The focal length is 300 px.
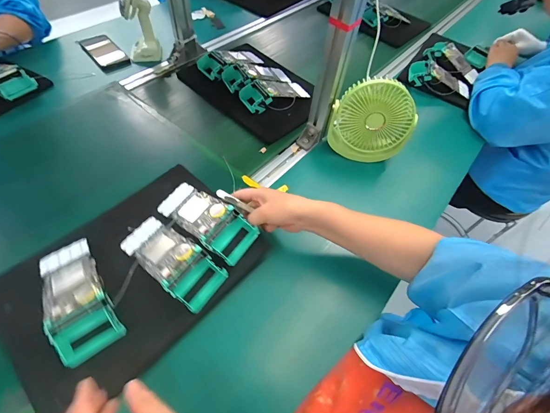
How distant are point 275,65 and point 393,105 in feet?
1.32

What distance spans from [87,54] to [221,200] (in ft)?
2.23

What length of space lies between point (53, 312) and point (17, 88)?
0.58 meters

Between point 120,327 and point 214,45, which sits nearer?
point 120,327

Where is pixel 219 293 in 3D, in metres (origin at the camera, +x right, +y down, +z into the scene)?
(-0.081, 0.128, 0.438)

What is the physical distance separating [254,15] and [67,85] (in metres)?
0.68

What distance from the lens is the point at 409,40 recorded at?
40.76 inches

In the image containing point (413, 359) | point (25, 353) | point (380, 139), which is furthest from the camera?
point (380, 139)

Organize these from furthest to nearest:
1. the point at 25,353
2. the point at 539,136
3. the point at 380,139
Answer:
the point at 539,136, the point at 380,139, the point at 25,353

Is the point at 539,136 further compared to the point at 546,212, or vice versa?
the point at 546,212

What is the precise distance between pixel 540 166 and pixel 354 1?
69.8 centimetres

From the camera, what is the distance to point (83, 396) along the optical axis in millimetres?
297

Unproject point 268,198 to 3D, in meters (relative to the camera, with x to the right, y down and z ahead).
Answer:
(-0.011, -0.013, 0.460)

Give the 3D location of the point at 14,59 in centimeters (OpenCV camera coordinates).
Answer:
(-70.5, -39.9, 80.4)

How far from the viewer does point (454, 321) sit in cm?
27.9

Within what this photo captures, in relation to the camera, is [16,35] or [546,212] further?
[546,212]

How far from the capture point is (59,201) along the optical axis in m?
0.59

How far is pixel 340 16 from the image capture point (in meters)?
0.46

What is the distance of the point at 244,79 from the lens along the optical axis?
0.72m

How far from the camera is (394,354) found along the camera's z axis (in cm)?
30.5

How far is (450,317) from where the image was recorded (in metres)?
0.29

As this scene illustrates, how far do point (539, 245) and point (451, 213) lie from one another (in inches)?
20.49

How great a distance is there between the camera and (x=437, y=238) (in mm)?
423
